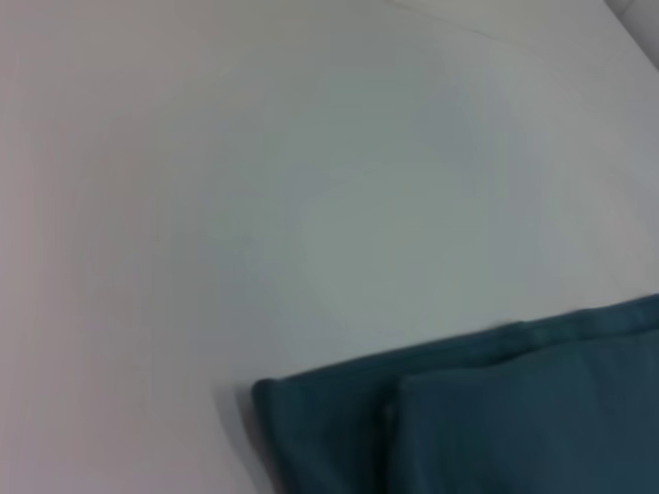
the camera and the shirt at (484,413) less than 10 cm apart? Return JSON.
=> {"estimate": false}
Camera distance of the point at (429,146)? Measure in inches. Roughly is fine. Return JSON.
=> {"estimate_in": 16}
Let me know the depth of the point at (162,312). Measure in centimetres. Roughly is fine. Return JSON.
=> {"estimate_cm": 23}
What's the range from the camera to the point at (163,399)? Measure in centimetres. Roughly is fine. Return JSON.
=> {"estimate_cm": 21}
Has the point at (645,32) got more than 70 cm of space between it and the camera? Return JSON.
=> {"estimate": true}
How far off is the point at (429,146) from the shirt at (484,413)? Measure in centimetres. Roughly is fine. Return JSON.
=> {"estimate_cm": 19}
